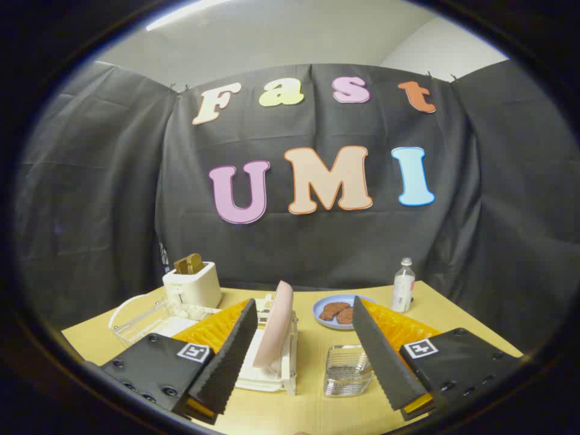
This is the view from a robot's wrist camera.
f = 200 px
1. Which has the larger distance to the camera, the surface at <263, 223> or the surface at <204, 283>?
the surface at <263, 223>
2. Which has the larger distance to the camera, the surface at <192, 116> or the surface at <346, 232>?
the surface at <192, 116>
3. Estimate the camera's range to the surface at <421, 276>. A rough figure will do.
~709 millimeters
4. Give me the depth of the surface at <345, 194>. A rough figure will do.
~805 millimeters
